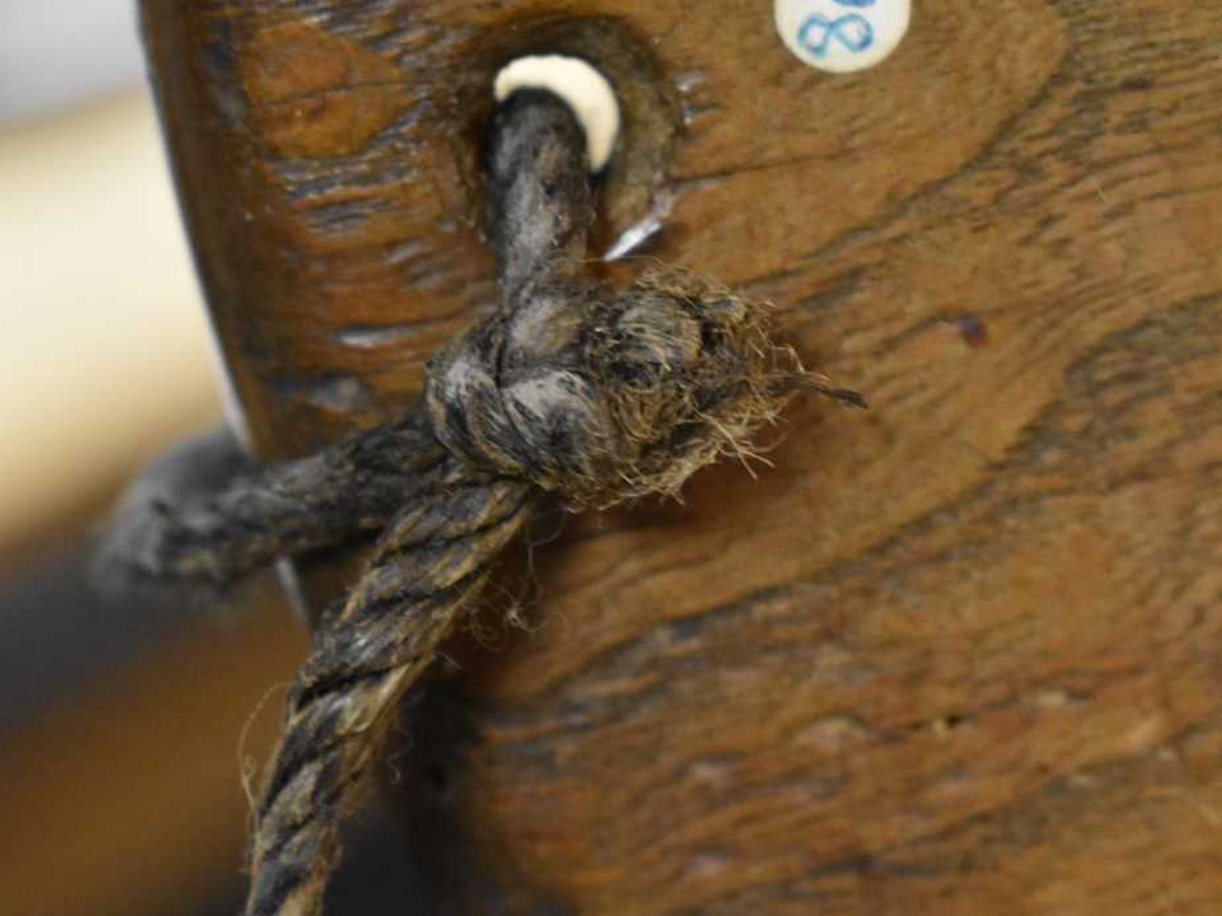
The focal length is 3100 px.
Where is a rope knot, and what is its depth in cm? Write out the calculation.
Location: (611, 383)
Edges: (425, 407), (823, 379)
Apparent size = sqrt((823 - 425)**2 + (407 - 379)**2) = 399 px
Physical size ~ 2.3 cm
Depth = focal length * physical size / apparent size = 3100 * 2.3 / 399 = 17.9 cm
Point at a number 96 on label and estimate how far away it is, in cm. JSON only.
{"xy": [843, 4], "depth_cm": 18.7}
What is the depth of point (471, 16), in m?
0.186
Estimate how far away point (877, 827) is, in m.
0.198
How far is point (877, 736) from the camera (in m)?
0.197
